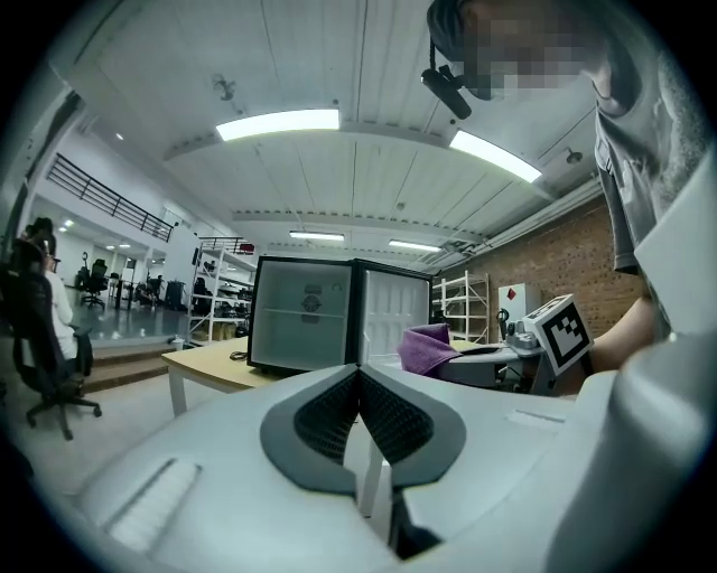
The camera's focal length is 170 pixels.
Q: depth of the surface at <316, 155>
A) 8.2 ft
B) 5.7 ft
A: B) 5.7 ft
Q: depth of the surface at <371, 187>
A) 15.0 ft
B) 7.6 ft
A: B) 7.6 ft
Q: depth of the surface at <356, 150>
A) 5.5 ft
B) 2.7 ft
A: A) 5.5 ft
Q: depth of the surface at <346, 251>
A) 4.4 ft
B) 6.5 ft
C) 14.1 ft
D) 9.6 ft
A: C) 14.1 ft
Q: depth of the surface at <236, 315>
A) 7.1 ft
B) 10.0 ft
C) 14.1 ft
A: B) 10.0 ft
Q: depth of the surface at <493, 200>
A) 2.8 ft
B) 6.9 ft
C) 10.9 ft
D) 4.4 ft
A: B) 6.9 ft
